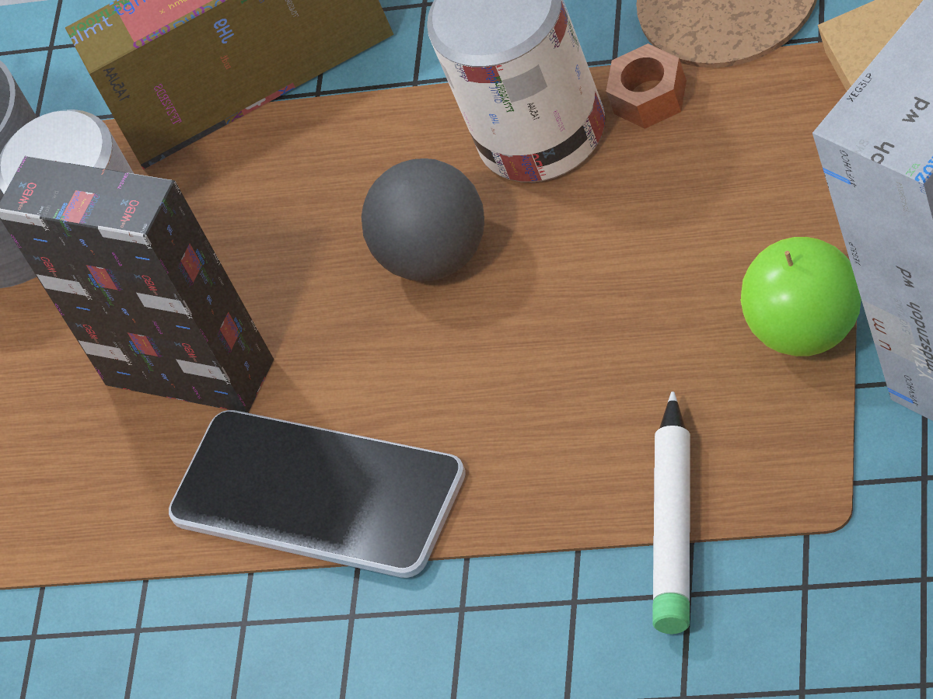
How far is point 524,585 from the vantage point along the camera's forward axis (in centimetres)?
166.1

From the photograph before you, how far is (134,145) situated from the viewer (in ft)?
6.151

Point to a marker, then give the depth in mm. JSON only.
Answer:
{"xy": [672, 523], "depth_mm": 1635}

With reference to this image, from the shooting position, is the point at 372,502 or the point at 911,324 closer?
the point at 911,324

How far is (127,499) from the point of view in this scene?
175.8 cm

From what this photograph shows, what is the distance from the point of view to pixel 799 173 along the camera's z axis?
1.762 m

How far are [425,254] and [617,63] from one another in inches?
6.58

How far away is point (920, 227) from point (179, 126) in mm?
541

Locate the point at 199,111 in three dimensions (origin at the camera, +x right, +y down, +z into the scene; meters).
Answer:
(-0.153, -0.137, 1.877)

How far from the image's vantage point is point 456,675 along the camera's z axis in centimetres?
164.2

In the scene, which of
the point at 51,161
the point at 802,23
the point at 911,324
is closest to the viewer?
the point at 911,324

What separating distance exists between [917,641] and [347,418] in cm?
34.4

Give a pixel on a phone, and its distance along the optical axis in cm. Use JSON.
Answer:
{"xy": [318, 492], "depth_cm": 171.6}

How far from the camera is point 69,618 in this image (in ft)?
5.663

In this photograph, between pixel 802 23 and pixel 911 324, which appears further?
pixel 802 23

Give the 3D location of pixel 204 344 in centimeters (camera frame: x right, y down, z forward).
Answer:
(-13.8, -0.3, 171.8)

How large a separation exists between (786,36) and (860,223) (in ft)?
1.003

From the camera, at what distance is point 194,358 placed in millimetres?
1736

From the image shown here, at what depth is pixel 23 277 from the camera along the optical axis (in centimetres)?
186.4
